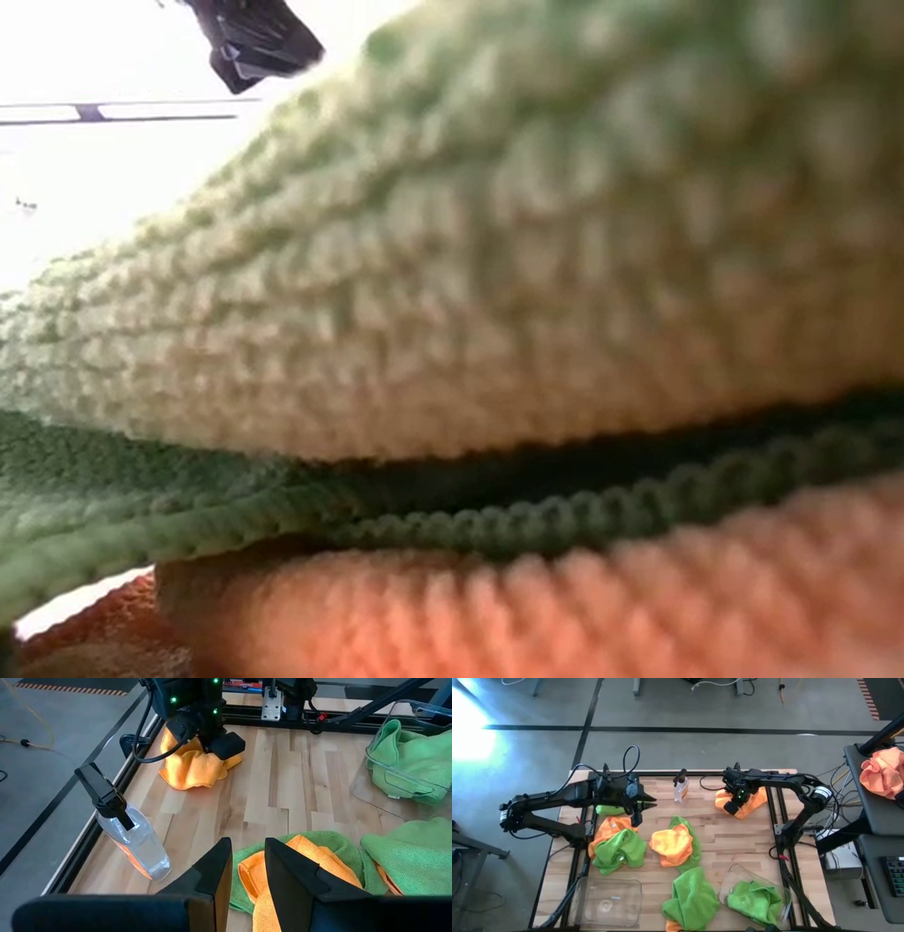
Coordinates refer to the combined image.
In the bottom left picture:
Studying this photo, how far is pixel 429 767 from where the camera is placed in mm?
434

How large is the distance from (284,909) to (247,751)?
533mm

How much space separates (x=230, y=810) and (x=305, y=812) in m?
0.153

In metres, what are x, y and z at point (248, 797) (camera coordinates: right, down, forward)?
(0.043, -0.021, 0.491)

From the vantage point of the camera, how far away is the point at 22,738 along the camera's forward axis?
2.119m

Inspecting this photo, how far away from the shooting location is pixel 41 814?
157.9cm

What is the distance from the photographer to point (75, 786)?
1731 millimetres

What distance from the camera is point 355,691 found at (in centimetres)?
253.1

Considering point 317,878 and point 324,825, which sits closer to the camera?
point 317,878

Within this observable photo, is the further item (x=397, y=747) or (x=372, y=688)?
(x=372, y=688)

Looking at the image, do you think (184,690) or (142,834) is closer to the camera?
(142,834)

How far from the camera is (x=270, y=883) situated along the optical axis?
9.5 centimetres

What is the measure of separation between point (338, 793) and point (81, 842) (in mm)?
521

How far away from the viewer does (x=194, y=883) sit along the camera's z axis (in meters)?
0.063

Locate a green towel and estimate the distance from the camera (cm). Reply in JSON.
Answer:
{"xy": [348, 850], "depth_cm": 36.6}

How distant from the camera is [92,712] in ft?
7.751

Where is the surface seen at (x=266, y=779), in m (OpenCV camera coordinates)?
(0.088, -0.062, 0.520)

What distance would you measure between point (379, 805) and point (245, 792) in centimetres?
27.4
